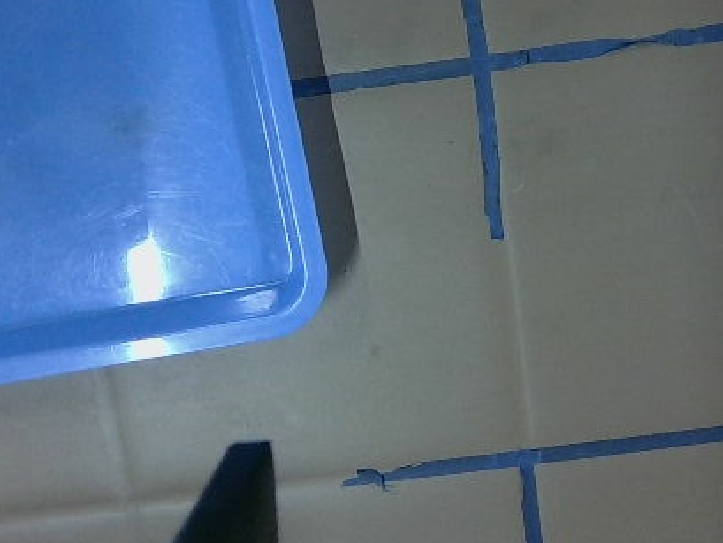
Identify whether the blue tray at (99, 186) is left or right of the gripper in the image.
left
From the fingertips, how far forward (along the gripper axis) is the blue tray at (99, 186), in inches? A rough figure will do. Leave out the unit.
12
